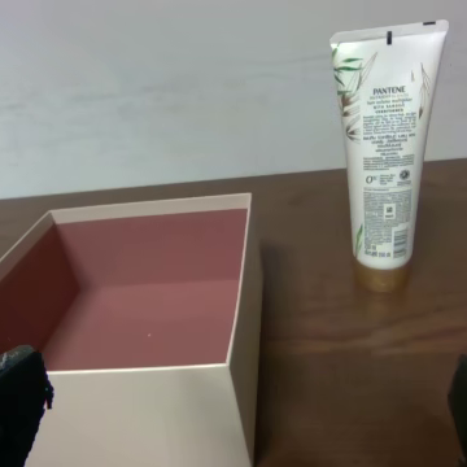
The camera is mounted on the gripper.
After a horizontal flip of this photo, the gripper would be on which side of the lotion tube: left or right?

right

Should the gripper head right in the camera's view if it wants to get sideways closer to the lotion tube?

yes

